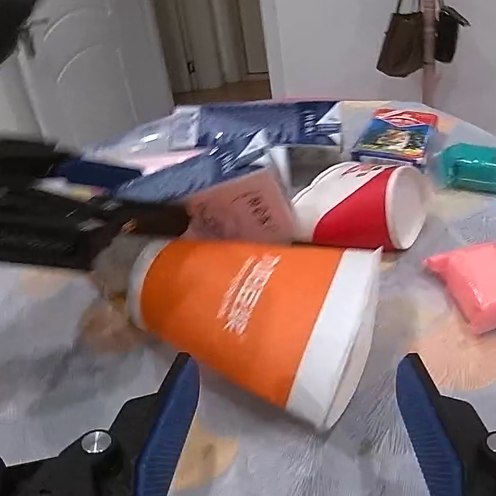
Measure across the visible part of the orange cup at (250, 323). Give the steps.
Actual size: about 6.6 cm
Edges: (246, 391), (256, 244)
Size in the image = sqrt((256 - 246)^2 + (391 - 244)^2) = 147 px
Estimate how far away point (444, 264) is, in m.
0.214
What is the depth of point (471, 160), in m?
0.275
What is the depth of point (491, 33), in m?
1.378
